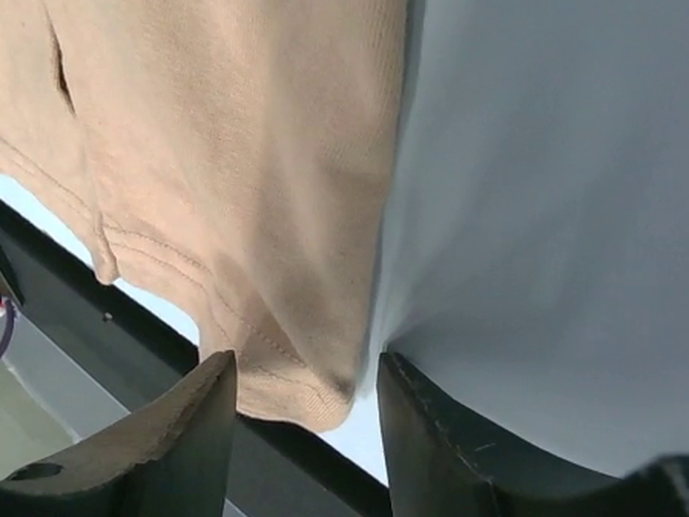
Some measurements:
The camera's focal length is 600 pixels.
> Find the distance between the spot at (435, 250) and the camera. (Unit: cm) Leave out the unit.
12.5
> What is the distance between the camera and the spot at (303, 226)? (Unit: cm) Leave out the unit.
13.4
> Camera distance of the spot at (74, 224)? (Unit: cm) Leave out the unit.
24.2
> I want to know how far the spot at (401, 75) is from the camera. (Unit: cm) Leave out the unit.
10.0
> Can you tell how far the spot at (321, 368) is from the camera? (Unit: cm) Leave out the unit.
15.8
> Estimate the distance between the camera and the spot at (92, 382). (Unit: cm) Leave out the unit.
44.0
> How far from the spot at (92, 382) is the spot at (559, 437)? (Unit: cm) Leave out the unit.
39.3
> Depth reading at the spot at (559, 437)? (Unit: cm) Leave out the unit.
13.4
